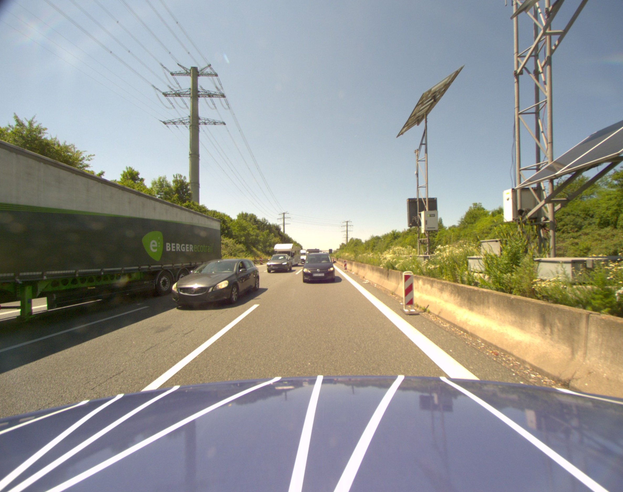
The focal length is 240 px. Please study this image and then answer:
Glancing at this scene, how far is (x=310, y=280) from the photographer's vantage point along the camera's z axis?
1233 centimetres

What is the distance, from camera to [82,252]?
6604 mm

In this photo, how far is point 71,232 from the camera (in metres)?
6.31

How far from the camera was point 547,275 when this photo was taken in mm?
3270

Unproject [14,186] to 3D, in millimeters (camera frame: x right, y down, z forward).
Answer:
(-6107, -1219, 5250)

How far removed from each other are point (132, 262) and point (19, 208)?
3206 millimetres

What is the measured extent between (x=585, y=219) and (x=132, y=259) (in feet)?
129

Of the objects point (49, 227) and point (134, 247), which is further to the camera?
point (134, 247)

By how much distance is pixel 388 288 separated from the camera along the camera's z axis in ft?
30.5

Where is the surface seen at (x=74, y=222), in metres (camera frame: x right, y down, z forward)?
(-6.08, -0.58, 6.45)

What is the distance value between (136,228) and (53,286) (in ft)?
9.03

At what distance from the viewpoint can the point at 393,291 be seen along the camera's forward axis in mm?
8658

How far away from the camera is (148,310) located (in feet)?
25.8

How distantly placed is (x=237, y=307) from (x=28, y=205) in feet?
17.1

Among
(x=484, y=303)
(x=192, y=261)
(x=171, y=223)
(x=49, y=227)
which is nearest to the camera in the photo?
(x=484, y=303)

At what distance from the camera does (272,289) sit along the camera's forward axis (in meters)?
11.6

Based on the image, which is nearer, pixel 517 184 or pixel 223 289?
pixel 517 184

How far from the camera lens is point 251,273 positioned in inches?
384

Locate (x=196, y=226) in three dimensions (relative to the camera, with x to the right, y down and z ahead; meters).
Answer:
(-5.86, -0.98, 12.60)

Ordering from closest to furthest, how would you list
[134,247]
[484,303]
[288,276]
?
[484,303] < [134,247] < [288,276]

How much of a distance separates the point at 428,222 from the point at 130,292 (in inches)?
410

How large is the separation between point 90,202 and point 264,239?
71388 millimetres
